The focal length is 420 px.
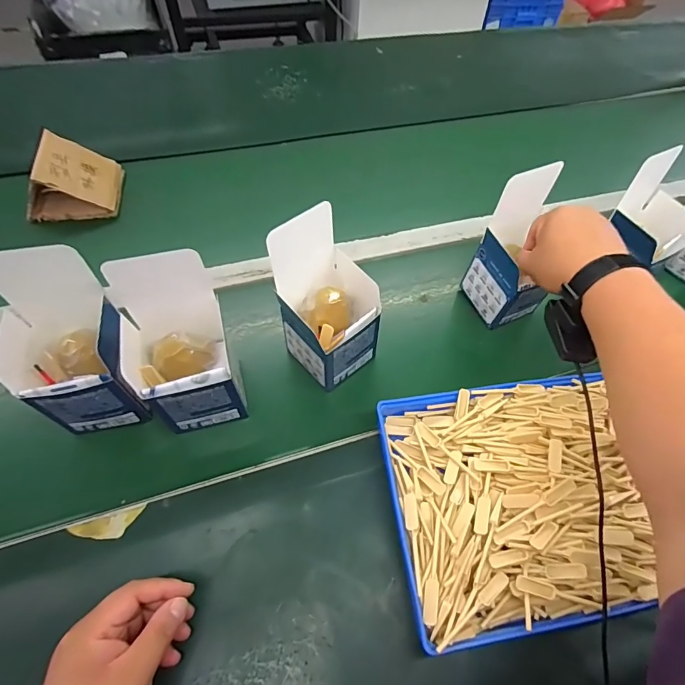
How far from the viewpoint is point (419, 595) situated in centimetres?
35.4

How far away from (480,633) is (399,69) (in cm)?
99.7

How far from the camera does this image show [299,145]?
0.78 m

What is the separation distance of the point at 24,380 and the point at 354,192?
62.4 cm

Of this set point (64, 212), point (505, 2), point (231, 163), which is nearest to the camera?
point (64, 212)

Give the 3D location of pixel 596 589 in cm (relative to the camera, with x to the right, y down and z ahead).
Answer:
(22.9, 22.2, 35.0)

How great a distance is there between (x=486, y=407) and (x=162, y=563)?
36.0cm

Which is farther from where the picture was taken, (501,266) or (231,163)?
(231,163)

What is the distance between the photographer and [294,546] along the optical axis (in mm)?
412

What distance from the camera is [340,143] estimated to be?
79.7 cm

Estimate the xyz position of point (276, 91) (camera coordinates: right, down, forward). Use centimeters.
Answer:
(-12.1, -47.9, 85.5)

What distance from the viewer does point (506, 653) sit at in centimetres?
35.6

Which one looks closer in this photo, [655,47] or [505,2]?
[655,47]

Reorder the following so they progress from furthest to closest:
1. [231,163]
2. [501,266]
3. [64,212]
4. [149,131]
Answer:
[149,131], [231,163], [64,212], [501,266]

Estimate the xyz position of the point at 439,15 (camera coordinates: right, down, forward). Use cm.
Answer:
(45.2, -146.9, 196.7)

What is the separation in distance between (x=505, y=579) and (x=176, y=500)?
329 mm

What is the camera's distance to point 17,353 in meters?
0.42

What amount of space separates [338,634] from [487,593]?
0.465ft

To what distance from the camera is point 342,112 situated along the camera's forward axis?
0.84 meters

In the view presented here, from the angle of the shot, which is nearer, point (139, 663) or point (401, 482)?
point (139, 663)

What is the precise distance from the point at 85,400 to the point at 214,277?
22.9 cm

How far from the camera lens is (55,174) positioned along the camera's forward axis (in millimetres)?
619

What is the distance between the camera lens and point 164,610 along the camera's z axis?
0.34 m
